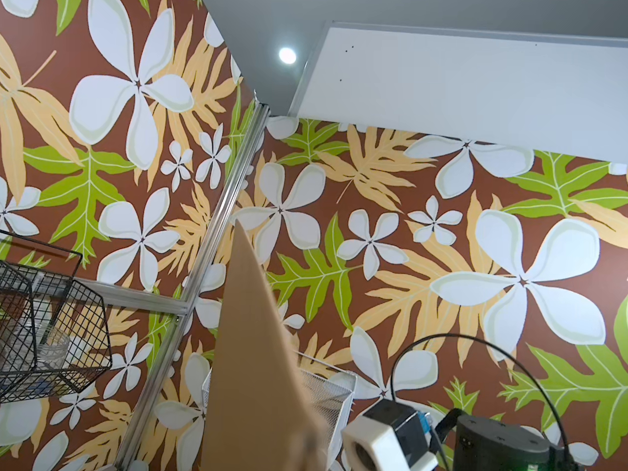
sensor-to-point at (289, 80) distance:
36.7 in
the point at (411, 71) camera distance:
34.2 in
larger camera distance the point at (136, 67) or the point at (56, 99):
The point at (136, 67)
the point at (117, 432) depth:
27.4 in
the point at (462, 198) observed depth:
28.8 in
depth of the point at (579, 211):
27.0 in
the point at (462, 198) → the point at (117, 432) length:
35.5 in
